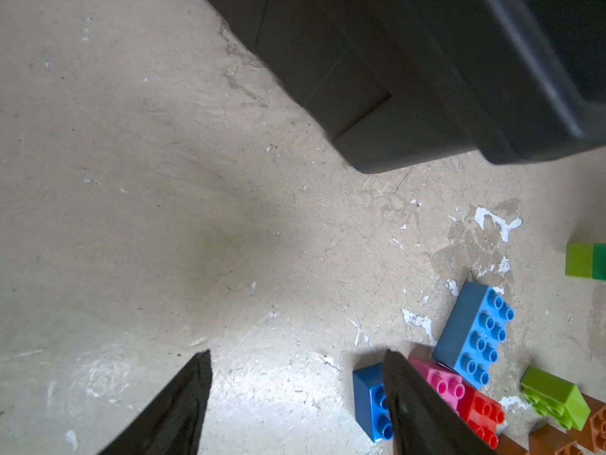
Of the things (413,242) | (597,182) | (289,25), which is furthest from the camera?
(597,182)

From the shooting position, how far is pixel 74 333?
0.12m

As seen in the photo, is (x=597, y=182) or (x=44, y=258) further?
(x=597, y=182)

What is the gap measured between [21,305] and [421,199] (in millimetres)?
236

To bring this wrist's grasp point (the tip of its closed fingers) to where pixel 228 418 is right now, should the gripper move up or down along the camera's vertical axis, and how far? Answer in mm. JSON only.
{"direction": "down", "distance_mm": 50}

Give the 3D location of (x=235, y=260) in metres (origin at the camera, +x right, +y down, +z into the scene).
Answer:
(-0.039, 0.018, 0.145)

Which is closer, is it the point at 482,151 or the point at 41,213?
the point at 482,151

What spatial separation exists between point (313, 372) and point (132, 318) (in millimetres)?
106

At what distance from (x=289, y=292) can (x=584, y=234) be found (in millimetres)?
331

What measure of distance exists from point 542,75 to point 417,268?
0.15m

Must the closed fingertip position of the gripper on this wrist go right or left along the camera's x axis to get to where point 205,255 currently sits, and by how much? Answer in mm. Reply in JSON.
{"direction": "left", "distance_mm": 53}

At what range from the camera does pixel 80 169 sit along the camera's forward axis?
12.1 cm

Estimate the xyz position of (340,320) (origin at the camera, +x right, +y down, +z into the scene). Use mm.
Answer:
(24, 57, 168)

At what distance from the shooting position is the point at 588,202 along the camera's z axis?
277 millimetres

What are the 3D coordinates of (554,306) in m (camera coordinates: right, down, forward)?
(0.245, 0.072, 0.251)

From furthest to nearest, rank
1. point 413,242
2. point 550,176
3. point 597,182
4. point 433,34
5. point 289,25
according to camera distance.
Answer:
point 597,182 > point 550,176 > point 413,242 > point 289,25 > point 433,34

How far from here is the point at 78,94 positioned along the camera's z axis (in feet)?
0.40

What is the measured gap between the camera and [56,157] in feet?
0.39

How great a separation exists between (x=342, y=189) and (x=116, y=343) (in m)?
0.15

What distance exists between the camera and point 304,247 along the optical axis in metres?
0.16

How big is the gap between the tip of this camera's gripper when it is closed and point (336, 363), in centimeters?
8.1

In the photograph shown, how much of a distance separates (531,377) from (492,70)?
0.894 ft

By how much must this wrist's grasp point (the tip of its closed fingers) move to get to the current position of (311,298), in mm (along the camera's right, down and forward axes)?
(6, -7, 65)

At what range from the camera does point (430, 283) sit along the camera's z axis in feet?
0.64

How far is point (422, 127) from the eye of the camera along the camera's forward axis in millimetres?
104

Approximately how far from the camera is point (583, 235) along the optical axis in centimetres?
27.2

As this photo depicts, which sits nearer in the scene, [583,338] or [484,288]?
[484,288]
